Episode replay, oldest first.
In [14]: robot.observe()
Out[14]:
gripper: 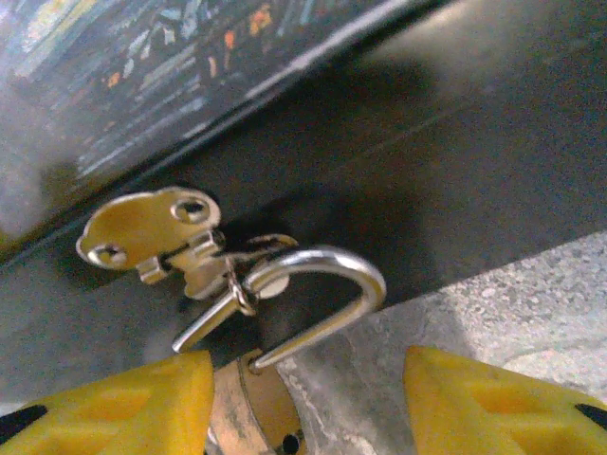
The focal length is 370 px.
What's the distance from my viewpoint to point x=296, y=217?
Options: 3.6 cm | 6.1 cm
6.1 cm
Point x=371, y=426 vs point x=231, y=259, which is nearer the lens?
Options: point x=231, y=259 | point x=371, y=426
point x=231, y=259
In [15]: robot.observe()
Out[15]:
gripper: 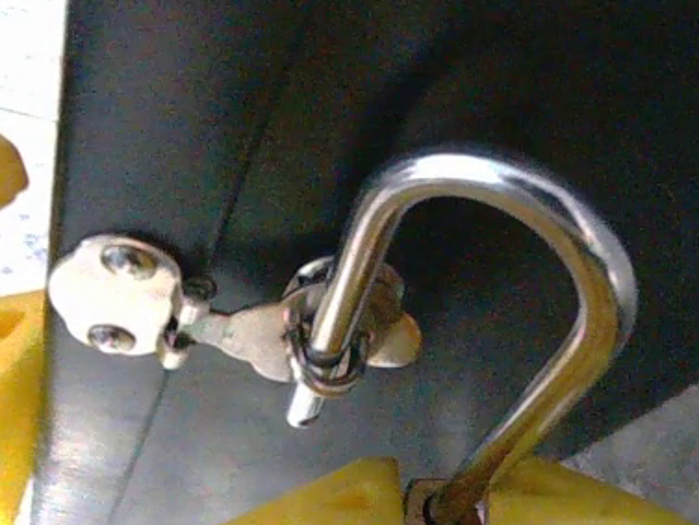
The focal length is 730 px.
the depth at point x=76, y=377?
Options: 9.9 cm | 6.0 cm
9.9 cm
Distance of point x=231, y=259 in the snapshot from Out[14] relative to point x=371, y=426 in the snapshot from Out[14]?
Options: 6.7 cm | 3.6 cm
6.7 cm
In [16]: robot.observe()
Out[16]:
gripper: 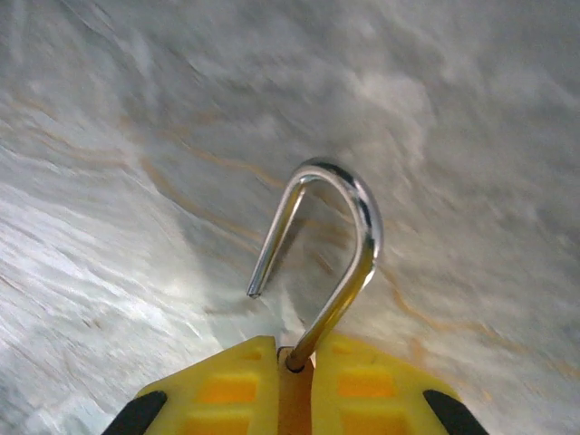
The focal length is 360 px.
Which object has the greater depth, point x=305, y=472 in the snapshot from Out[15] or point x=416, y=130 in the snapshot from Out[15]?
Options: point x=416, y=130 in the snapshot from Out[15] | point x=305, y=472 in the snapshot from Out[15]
point x=305, y=472 in the snapshot from Out[15]
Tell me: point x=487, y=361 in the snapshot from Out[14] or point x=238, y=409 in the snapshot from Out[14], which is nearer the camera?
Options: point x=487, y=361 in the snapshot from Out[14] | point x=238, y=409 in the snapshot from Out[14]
point x=487, y=361 in the snapshot from Out[14]
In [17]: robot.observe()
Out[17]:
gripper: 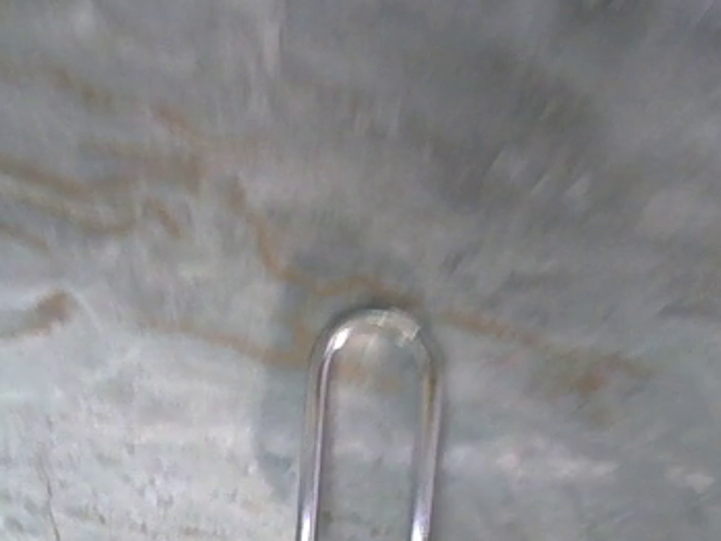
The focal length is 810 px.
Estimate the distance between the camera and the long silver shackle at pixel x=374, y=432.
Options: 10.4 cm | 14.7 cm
14.7 cm
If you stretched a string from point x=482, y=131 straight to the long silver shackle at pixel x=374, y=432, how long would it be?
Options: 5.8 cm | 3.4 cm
5.8 cm
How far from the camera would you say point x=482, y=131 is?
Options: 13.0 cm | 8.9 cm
13.0 cm
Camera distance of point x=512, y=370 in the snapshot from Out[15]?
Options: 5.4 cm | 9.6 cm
9.6 cm
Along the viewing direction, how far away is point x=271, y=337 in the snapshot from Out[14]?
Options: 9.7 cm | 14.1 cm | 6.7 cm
9.7 cm
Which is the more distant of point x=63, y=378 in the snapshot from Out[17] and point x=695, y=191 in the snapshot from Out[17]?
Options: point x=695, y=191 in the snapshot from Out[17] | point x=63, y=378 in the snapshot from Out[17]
point x=63, y=378 in the snapshot from Out[17]
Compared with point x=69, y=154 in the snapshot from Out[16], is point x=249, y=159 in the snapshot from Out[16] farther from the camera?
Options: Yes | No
No
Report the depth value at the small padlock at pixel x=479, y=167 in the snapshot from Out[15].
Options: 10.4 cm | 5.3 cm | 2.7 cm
5.3 cm
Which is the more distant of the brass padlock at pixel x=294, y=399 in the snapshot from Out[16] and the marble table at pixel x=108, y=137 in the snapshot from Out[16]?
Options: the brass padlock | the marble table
the marble table
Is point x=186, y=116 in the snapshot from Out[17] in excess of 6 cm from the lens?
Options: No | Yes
Yes
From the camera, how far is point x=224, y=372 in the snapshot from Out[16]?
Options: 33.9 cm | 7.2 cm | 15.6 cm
7.2 cm
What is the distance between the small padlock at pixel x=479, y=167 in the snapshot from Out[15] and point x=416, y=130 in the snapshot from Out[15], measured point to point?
0.9 cm
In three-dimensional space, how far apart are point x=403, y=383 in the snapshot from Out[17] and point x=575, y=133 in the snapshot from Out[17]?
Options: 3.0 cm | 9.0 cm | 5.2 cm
5.2 cm
